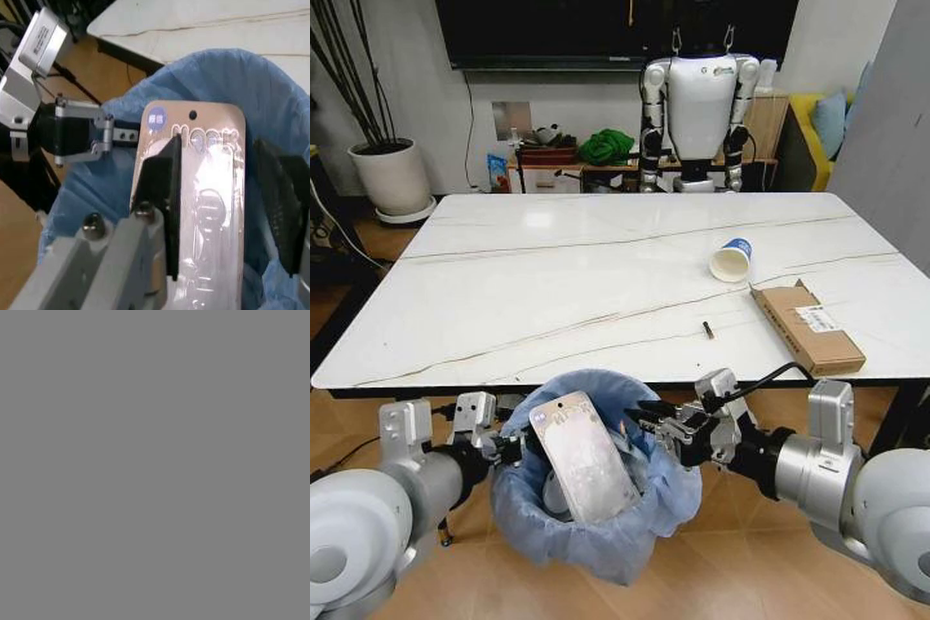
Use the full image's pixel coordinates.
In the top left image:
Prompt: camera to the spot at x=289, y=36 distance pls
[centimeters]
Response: 30

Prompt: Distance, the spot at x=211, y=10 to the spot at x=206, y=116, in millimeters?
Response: 236

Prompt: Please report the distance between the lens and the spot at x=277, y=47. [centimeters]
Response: 30

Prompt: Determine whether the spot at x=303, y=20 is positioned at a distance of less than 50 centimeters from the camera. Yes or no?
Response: Yes

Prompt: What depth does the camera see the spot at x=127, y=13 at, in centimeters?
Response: 55

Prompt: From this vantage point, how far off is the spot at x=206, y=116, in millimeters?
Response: 238

